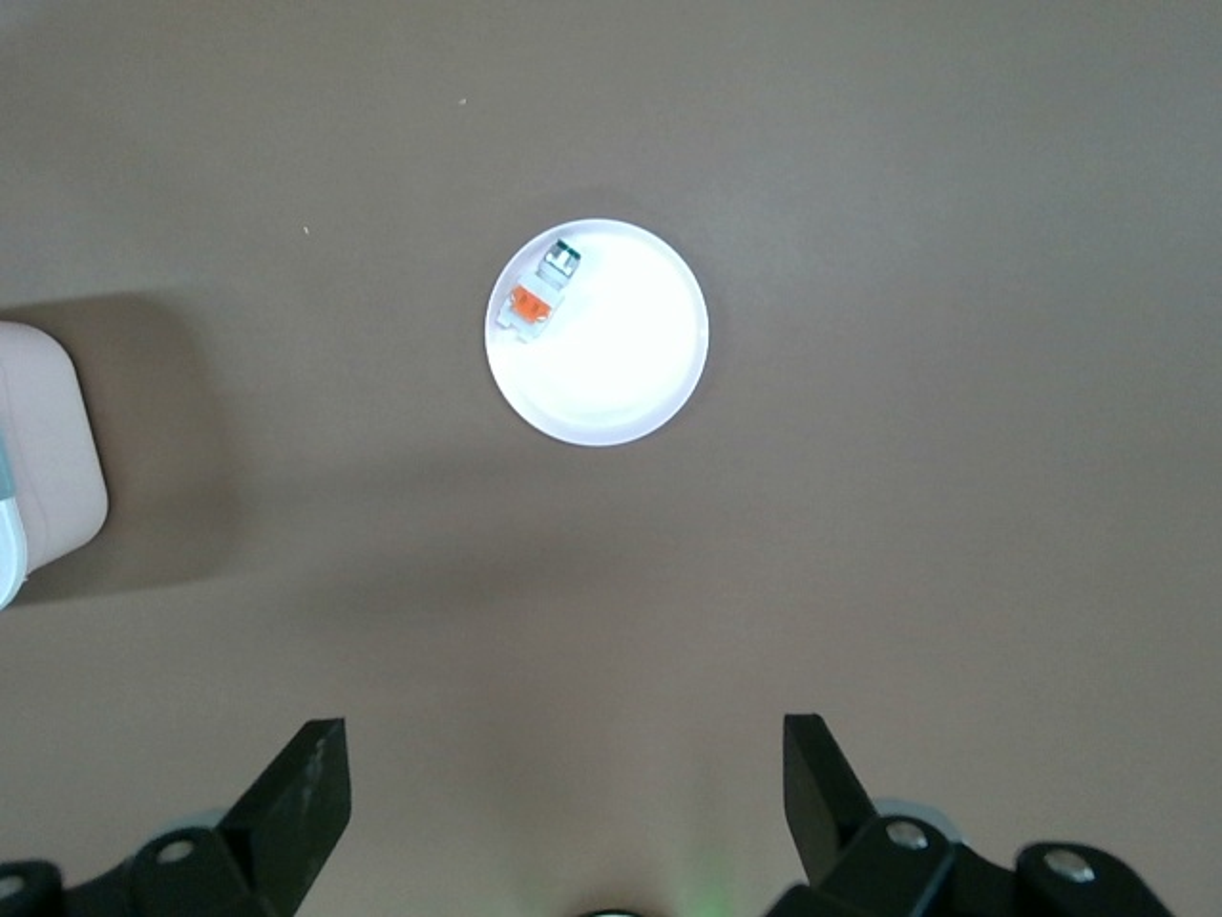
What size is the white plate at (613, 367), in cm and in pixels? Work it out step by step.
Physical size ≈ 18.3 cm
Edge pixels: (596, 220), (596, 444)
Size in pixels = 444 − 220 = 224 px
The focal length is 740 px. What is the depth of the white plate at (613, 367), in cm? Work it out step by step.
Depth = focal length × physical size ÷ size in pixels = 740 × 18.3 ÷ 224 = 60.5 cm
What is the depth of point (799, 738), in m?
0.140
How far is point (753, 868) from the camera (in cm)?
71.1
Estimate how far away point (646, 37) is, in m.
0.584
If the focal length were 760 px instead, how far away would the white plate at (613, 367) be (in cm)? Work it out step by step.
Depth = focal length × physical size ÷ size in pixels = 760 × 18.3 ÷ 224 = 62.1 cm
